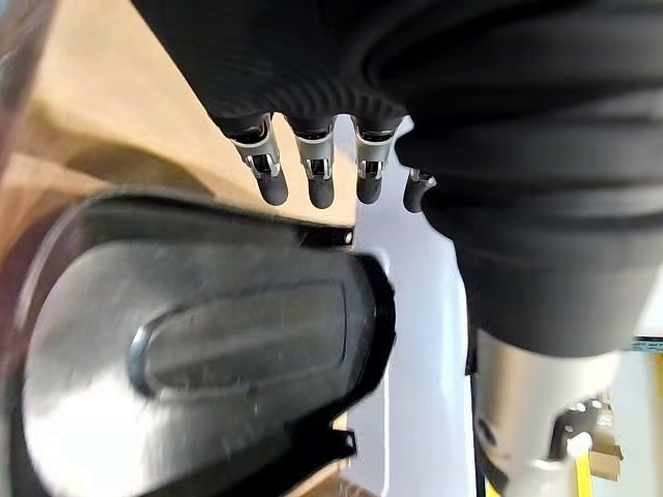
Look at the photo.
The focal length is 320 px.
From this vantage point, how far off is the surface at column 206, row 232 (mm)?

198mm

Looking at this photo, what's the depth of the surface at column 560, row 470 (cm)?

7.7cm

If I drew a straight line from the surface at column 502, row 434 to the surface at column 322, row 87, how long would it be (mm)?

93mm

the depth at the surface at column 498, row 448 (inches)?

3.1in

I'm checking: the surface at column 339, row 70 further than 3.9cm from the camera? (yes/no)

yes

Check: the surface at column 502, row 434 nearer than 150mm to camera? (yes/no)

yes

